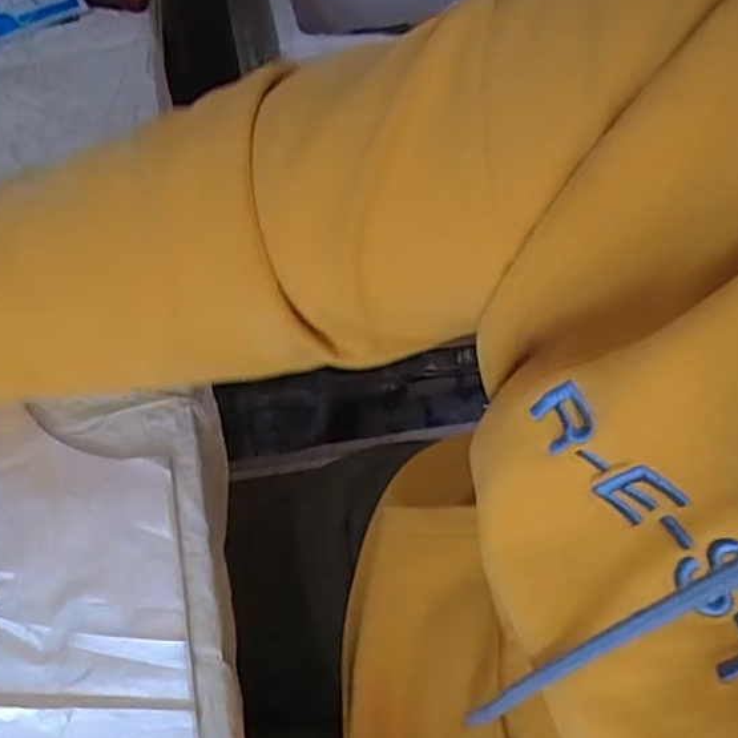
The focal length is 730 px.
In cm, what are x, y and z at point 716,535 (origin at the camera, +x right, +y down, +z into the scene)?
(9.4, 4.8, 22.4)

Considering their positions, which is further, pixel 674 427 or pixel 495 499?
pixel 495 499

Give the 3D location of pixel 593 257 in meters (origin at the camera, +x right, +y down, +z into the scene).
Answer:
(0.061, -0.030, 0.228)

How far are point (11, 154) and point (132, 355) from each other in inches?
12.80

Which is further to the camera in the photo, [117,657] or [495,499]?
[117,657]

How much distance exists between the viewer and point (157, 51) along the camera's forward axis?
2.018 feet

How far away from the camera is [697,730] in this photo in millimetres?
214

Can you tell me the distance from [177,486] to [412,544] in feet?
0.461

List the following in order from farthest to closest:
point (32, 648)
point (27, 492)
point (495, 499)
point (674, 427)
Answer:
point (27, 492)
point (32, 648)
point (495, 499)
point (674, 427)

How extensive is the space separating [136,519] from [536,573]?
0.236 metres

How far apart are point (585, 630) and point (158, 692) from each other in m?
0.221

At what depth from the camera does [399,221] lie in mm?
247

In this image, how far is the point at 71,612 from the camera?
1.214 feet

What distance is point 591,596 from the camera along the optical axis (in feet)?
0.808

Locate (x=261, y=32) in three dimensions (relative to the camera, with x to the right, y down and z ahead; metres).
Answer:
(-0.148, -0.422, 0.957)

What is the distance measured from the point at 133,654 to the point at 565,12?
334 mm

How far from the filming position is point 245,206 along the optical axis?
11.86 inches

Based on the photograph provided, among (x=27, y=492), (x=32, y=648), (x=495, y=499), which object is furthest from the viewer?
(x=27, y=492)

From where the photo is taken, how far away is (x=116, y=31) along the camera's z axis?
60.5 centimetres

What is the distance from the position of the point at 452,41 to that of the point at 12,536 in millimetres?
336

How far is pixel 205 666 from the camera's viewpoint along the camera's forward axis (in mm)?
366

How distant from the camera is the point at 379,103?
0.245 m
